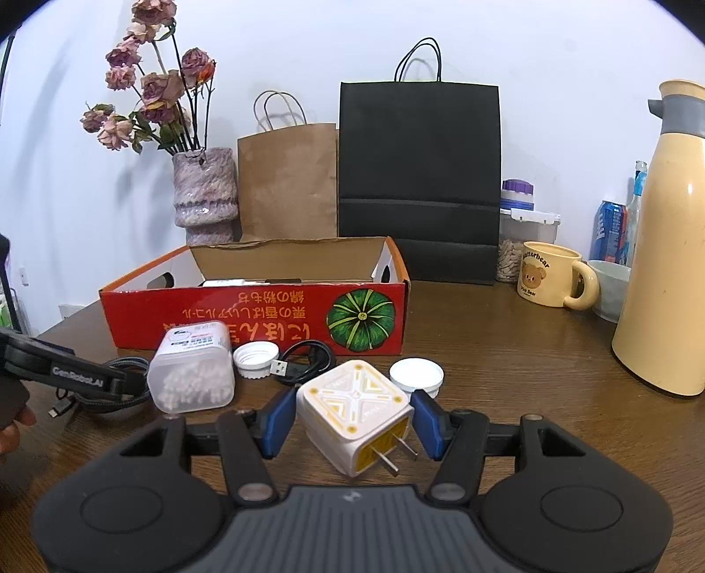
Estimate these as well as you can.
What depth does the camera see the spot at column 221, row 62 at? Round it.

0.51 m

Camera-to-red box seen at column 247, row 313 range? Round it.

0.28 m

What's the depth to the white-and-yellow charger plug seen at column 355, row 414? Round it.

0.12 m

Estimate, in the real 3D scene, the distance from the red box seen at column 247, row 313 to the white-and-yellow charger plug seen at column 355, row 414. Round it.

0.19 m

What's the front-to-back distance from the spot at column 618, row 394 to the spot at column 106, row 279, relative to the camera? Round it.

0.59 m

Is the spot at column 576, row 447 at less than 0.1 m from the camera?

yes

How much further away from here is the spot at column 453, row 192 than the spot at column 192, row 340? Round it.

0.22 m

